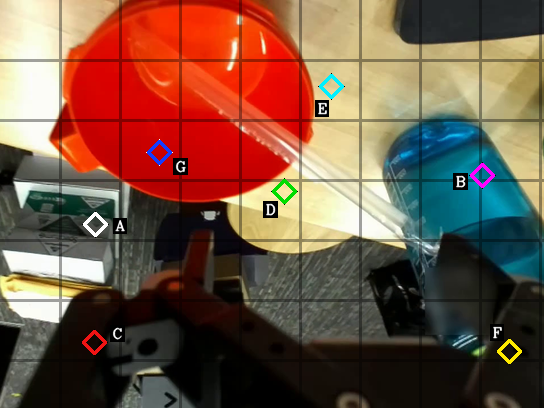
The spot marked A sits 167 cm from the camera.
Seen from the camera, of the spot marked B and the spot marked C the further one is the spot marked B.
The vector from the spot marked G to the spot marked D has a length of 15 cm.
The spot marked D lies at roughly 41 cm from the camera.
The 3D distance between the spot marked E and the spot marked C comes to 27 cm.
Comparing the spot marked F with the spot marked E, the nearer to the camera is the spot marked F.
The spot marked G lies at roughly 29 cm from the camera.
